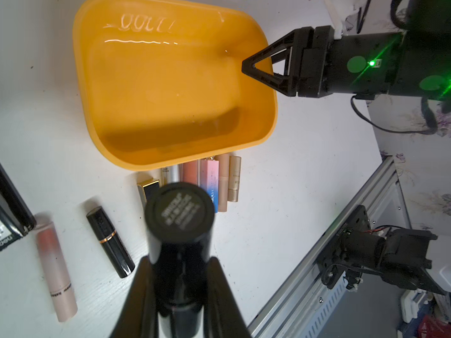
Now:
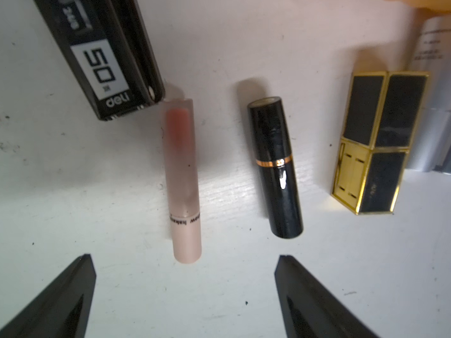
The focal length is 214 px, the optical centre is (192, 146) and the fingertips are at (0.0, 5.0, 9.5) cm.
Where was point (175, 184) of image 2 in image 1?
[50, 271]
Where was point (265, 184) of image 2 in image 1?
[106, 252]
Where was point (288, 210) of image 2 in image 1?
[121, 260]
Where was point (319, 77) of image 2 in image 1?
[122, 189]
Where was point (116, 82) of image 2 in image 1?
[4, 233]
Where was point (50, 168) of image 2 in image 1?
out of view
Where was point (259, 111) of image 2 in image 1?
[90, 217]
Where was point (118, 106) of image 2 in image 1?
[6, 244]
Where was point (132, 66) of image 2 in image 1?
[13, 222]
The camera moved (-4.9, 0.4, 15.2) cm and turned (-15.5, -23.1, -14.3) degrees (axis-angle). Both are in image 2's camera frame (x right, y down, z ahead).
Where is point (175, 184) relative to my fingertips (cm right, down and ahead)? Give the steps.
Match in image 1: (50, 271)
Lens distortion: small
Corrected for the turn = (50, 271) rotated by (15.5, 23.1, 14.3) degrees = (145, 170)
Shift in x = 145 - 175 = -30 px
Pixels from centre = 145 - 192 = -47 px
Depth = (focal length * move right - pixels from centre * move ahead) / shift = (214 * (-4.9) - (-47) * 15.2) / (-30) = (-1048.6 - (-714.4)) / (-30) = -334.2 / (-30) = 11.1 cm
Right of the camera = (x - centre x) * depth / focal length = (175 - 192) * 11.1 / 214 = -0.9 cm
Down from the camera = (y - centre y) * depth / focal length = (184 - 146) * 11.1 / 214 = 2.0 cm
Offset = (right, down, depth) - fingertips = (-0.9, 2.0, 11.1) - (0.0, 5.0, 9.5) = (-0.9, -3.0, 1.6) cm
Between the fingers? no
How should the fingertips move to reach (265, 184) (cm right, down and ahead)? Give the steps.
Match in image 1: (106, 252)
Lens distortion: small
Corrected for the turn = (106, 252) rotated by (15.5, 23.1, 14.3) degrees = (186, 171)
Shift in x = 186 - 265 = -79 px
Pixels from centre = 186 - 192 = -6 px
Depth = (focal length * move right - pixels from centre * move ahead) / shift = (214 * (-4.9) - (-6) * 15.2) / (-79) = (-1048.6 - (-91.2)) / (-79) = -957.4 / (-79) = 12.1 cm
Right of the camera = (x - centre x) * depth / focal length = (265 - 192) * 12.1 / 214 = 4.1 cm
Down from the camera = (y - centre y) * depth / focal length = (184 - 146) * 12.1 / 214 = 2.1 cm
Offset = (right, down, depth) - fingertips = (4.1, 2.1, 12.1) - (0.0, 5.0, 9.5) = (4.1, -2.9, 2.6) cm
Between the fingers? no
